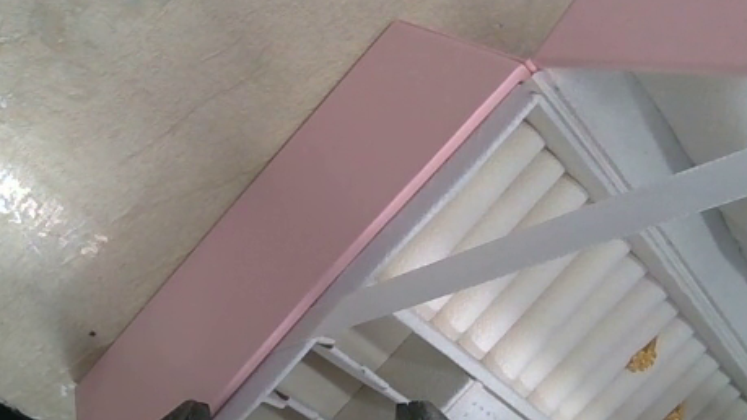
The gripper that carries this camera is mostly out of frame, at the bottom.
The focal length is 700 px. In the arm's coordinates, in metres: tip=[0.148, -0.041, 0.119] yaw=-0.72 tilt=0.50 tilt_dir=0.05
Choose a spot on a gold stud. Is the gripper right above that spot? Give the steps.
Gold stud: pixel (646, 354)
Spot straight below the gripper: (255, 314)
Offset right in the picture: about 0.140 m
Offset up in the picture: about -0.042 m
Picture right, in the arm's axes = (cos(yaw), sin(yaw)) = (cos(-0.72), sin(-0.72)) = (0.752, -0.659)
Picture up, in the arm's axes = (-sin(yaw), cos(yaw)) = (0.659, 0.752)
Move = offset right * picture right + offset up * picture up = 0.140 * (0.752, -0.659) + (-0.042) * (0.659, 0.752) = (0.078, -0.124) m
Target = tip + move = (0.148, -0.041) + (0.078, -0.124) = (0.226, -0.165) m
Distance to move = sqrt(0.078^2 + (-0.124)^2) = 0.146 m
Lined up (within 0.02 m)? 0.146 >= 0.02, so no
